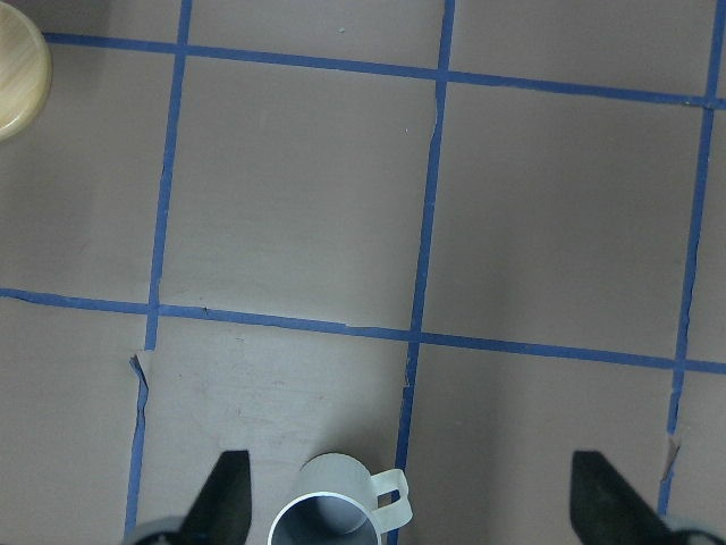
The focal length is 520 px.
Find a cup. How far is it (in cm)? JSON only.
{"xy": [331, 510], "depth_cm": 47.8}
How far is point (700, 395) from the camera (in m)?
0.47
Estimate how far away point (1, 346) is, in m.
0.48
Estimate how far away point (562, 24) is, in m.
0.48
